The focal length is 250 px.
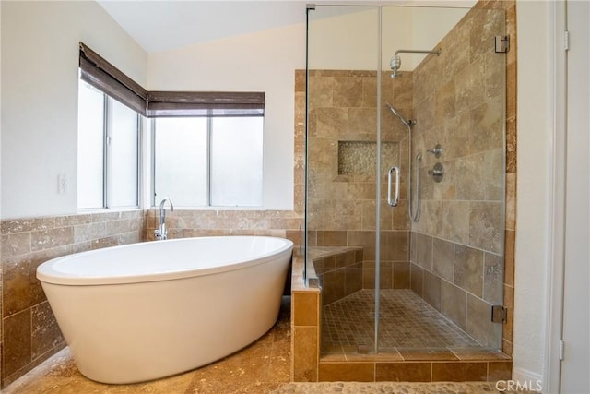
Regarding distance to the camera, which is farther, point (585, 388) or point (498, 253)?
point (498, 253)

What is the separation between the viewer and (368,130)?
7.43 ft

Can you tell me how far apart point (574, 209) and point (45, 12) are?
302 cm

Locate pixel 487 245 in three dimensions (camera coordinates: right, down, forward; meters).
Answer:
(1.17, 0.30, 1.53)

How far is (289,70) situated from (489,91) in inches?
67.8

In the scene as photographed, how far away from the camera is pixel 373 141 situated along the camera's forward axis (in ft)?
7.34

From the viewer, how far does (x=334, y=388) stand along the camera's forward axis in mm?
1292

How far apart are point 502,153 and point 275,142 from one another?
5.95ft

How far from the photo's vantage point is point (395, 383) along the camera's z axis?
52.7 inches

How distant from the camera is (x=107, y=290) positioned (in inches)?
44.9

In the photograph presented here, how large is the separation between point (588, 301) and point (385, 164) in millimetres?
1345

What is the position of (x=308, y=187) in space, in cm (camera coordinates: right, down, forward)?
(10, -7, 191)

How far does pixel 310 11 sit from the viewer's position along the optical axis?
70.5 inches

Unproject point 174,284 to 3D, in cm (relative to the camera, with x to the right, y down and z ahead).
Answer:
(-59, 43, 124)

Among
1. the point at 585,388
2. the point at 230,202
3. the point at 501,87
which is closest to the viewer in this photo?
the point at 585,388

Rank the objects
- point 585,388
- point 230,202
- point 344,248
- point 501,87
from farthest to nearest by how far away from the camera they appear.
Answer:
1. point 230,202
2. point 344,248
3. point 501,87
4. point 585,388

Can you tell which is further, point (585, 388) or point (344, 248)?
point (344, 248)

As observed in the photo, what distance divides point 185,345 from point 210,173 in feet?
5.71

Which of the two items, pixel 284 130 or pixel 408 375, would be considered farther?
pixel 284 130

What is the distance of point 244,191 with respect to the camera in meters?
2.69

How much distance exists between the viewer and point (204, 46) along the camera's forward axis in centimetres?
253

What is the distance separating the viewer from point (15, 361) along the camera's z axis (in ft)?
4.35

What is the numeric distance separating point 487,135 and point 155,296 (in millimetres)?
2100
